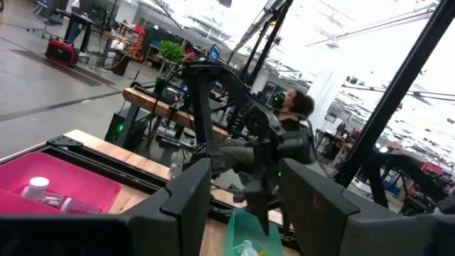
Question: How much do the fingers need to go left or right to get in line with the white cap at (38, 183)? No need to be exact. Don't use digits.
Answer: left by thirty-four centimetres

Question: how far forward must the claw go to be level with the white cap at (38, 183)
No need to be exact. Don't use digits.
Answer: twenty-four centimetres

